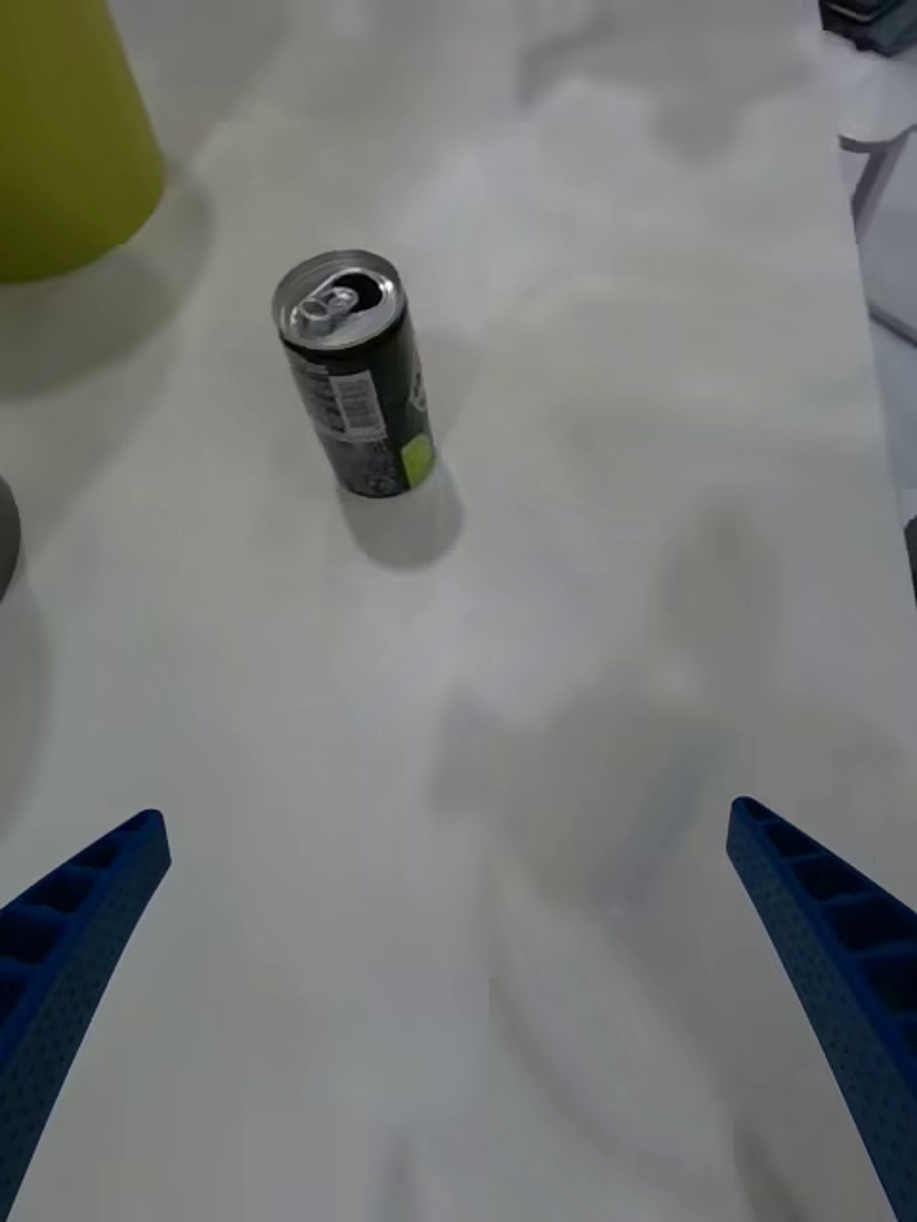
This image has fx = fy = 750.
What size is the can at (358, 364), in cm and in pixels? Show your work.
True span ~ 10.9 cm
Edge pixels: (322, 254), (401, 492)
Span in the image = sqrt((401 - 322)**2 + (492 - 254)**2) = 251 px
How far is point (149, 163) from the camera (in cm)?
47.0
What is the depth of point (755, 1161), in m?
0.248
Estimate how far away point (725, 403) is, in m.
0.378
